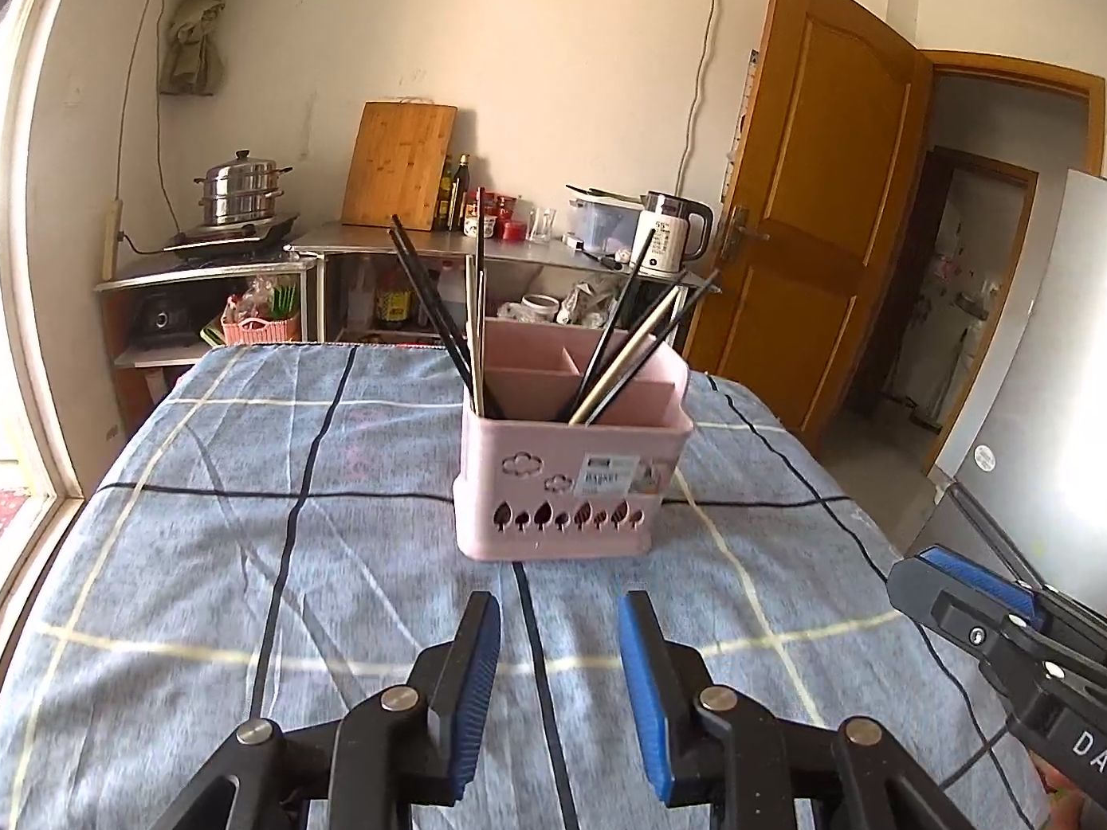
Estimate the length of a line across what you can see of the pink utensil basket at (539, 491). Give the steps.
Real size: about 14.3 cm
Edges: (461, 435), (676, 463)
Size in pixels = sqrt((676 - 461)^2 + (463 - 435)^2) = 217 px
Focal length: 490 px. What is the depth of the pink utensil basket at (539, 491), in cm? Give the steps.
Depth = focal length * real size / size in pixels = 490 * 14.3 / 217 = 32.3 cm
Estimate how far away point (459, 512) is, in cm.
35.5
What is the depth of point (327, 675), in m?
0.234
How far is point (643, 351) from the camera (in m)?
0.280
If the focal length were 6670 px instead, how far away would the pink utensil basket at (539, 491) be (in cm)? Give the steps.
Depth = focal length * real size / size in pixels = 6670 * 14.3 / 217 = 439.5 cm
